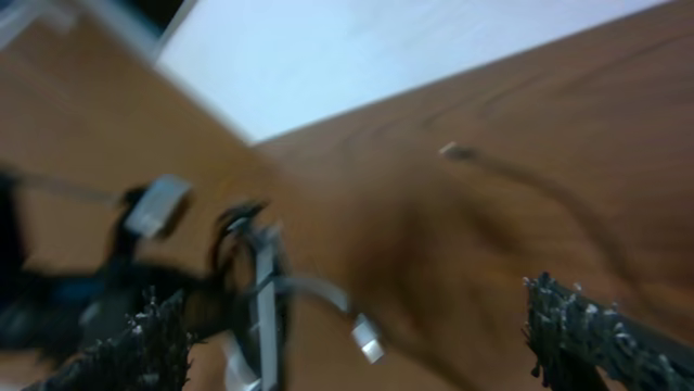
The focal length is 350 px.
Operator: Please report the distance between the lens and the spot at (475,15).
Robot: Close to 18.7 in.
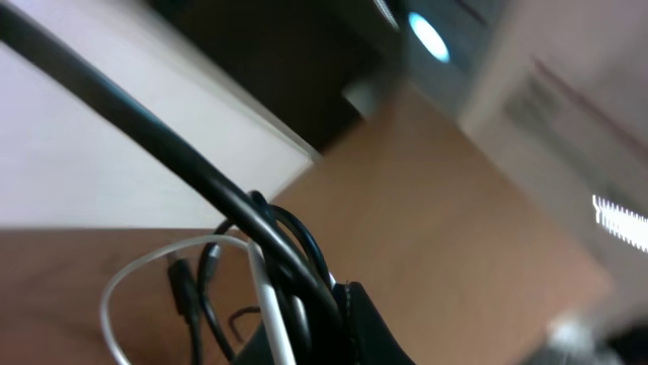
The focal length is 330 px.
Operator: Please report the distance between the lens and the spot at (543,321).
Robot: Close to 35.4 in.
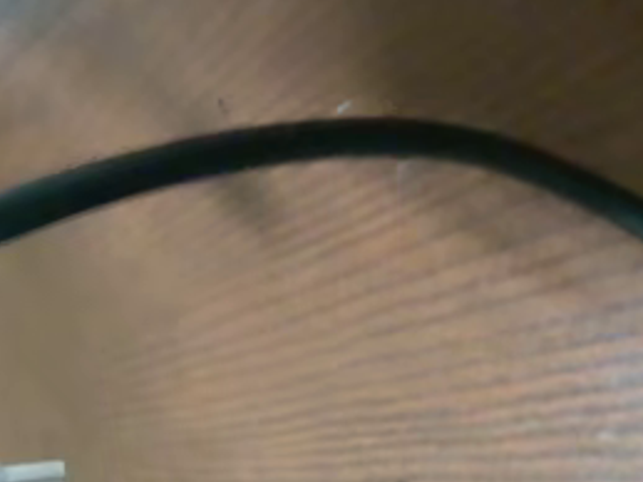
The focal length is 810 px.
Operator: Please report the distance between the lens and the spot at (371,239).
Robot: Close to 6.3 in.
